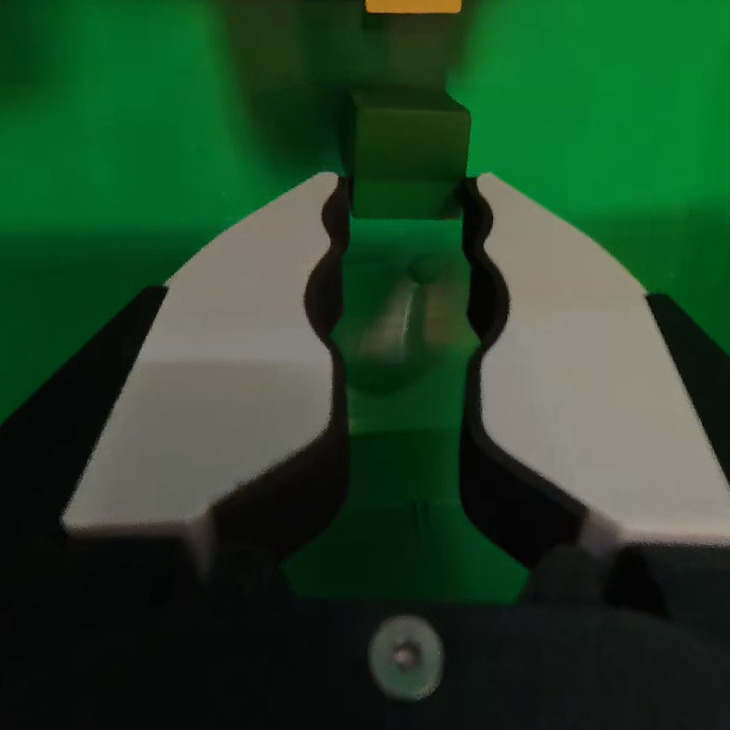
(1) How far from the camera would you say the small green cube at pixel (411, 158) is?
A: 12.8 cm B: 31.9 cm C: 20.2 cm D: 50.3 cm
Solution: A
(2) Point (705, 697) closer than point (562, 94)?
A: No B: Yes
Solution: B
(3) Given point (207, 679) and point (707, 223), return the one closer to the camera.
A: point (707, 223) B: point (207, 679)
Solution: B
(4) Would you say point (618, 16) or point (451, 273) is farther from the camera?
A: point (618, 16) B: point (451, 273)
Solution: B
